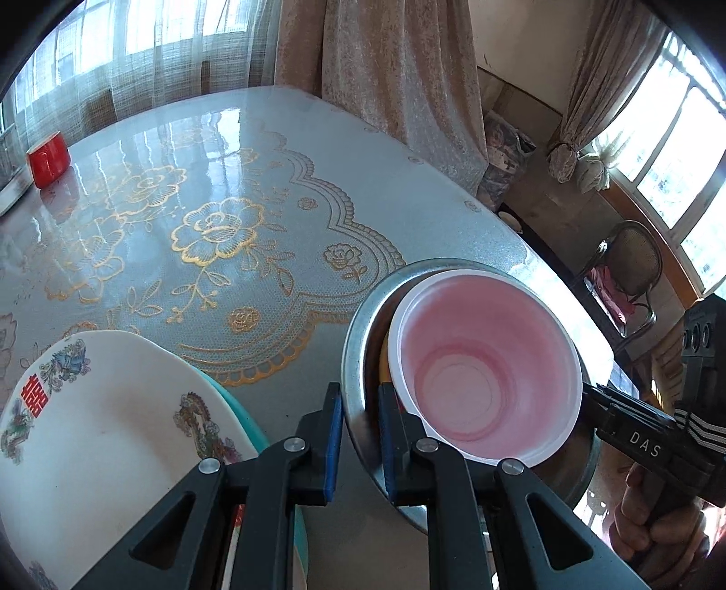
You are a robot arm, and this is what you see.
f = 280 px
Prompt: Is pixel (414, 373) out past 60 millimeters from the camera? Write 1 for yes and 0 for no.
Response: 1

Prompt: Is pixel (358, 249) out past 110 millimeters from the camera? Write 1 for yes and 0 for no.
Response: 1

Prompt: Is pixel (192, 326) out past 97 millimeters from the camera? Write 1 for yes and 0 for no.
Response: 1

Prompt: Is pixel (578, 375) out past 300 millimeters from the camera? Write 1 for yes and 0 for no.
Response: 0

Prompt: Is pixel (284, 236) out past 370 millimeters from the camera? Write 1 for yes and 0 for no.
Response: 0

